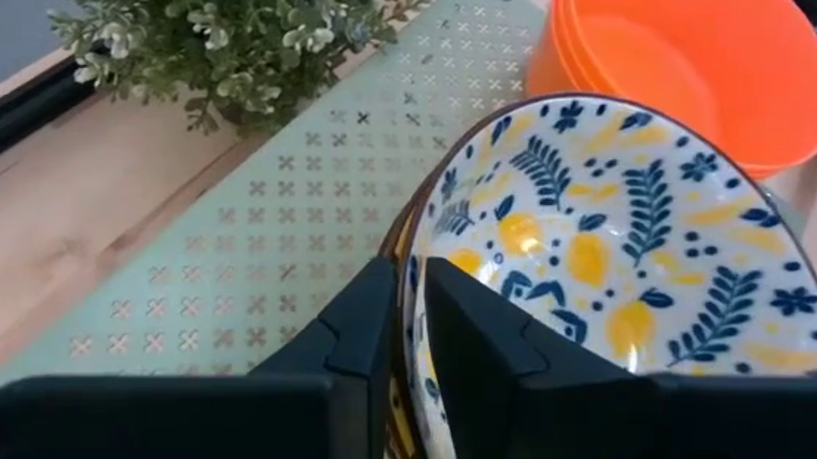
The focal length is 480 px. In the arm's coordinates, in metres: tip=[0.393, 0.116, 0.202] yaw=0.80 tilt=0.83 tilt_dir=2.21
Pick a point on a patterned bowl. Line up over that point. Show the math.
Patterned bowl: at (598, 216)
Spot straight below the gripper: (411, 282)
Error right in the image ≈ 0.069 m
Error up in the image ≈ 0.032 m
Image right, in the arm's axes = (cos(yaw), sin(yaw)) = (cos(0.80), sin(0.80)) = (0.697, 0.717)
Image up, in the arm's axes = (-sin(yaw), cos(yaw)) = (-0.717, 0.697)
Move = error right · image right + error up · image up = 0.069 · (0.697, 0.717) + 0.032 · (-0.717, 0.697) = (0.025, 0.072) m
Goal = tip + move = (0.393, 0.116) + (0.025, 0.072) = (0.418, 0.188) m
Length of the move = √(0.025² + 0.072²) = 0.076 m
Lined up before moving (within 0.02 m)? 0.076 ≥ 0.02, so no
